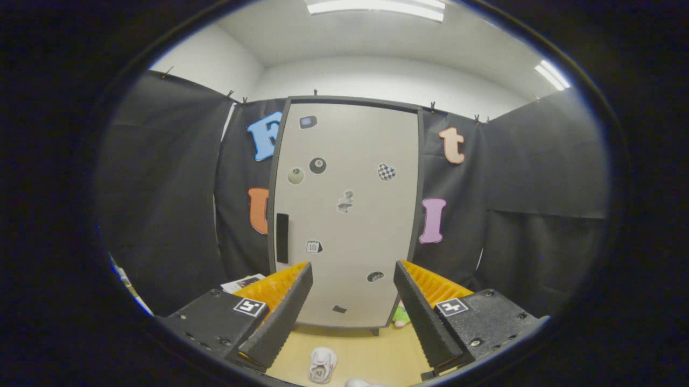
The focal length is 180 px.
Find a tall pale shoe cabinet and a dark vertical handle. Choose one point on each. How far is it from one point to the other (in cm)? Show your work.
Tall pale shoe cabinet: at (350, 215), depth ≈ 39.7 cm
Dark vertical handle: at (282, 238), depth ≈ 38.4 cm
Gap in the image plane ≈ 17.1 cm
Depth gap = 39.7 − 38.4 = 1.3 cm
Total distance = √(gap in the image plane² + depth gap²) = √(17.1² + 1.3²) = 17.1 cm
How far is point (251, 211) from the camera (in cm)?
95.8
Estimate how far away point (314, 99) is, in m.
0.380
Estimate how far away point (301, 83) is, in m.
1.067
